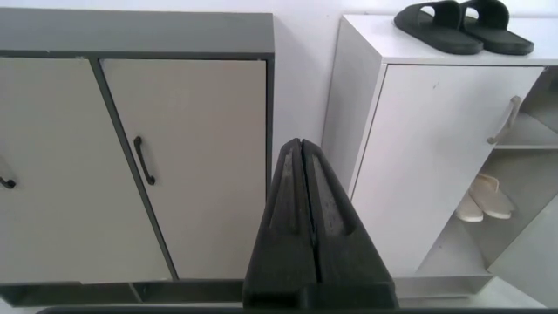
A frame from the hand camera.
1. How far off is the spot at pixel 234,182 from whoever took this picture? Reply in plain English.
About 55.1 cm.
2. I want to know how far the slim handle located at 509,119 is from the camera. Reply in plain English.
Somewhere near 47.4 cm.
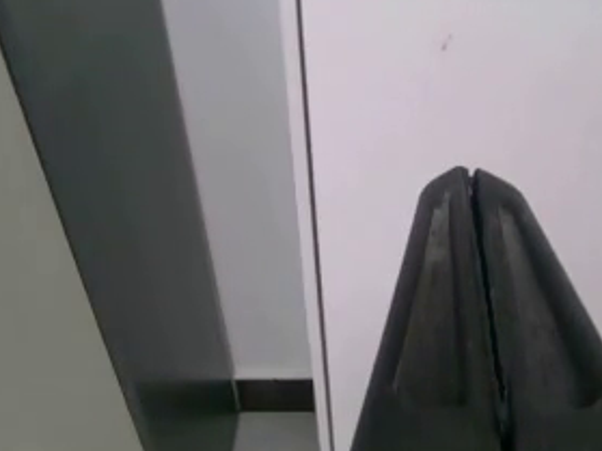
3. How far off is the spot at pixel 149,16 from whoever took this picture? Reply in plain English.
About 66.8 cm.
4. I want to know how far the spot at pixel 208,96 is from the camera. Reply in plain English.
Somewhere near 76.5 cm.
